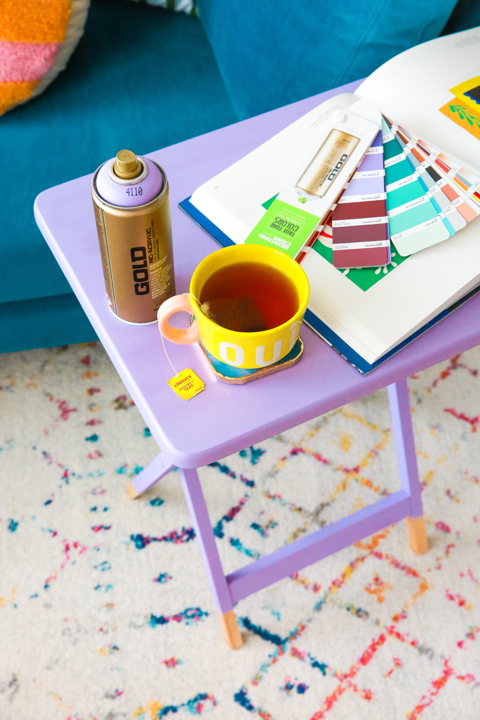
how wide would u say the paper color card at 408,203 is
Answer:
4.2 centimeters
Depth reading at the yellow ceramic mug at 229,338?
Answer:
69.9 centimeters
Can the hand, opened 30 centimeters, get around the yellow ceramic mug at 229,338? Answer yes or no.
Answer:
yes
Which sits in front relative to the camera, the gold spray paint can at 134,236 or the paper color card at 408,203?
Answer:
the gold spray paint can
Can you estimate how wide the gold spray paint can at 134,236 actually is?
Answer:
6.2 centimeters
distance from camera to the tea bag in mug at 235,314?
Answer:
73.5 centimeters
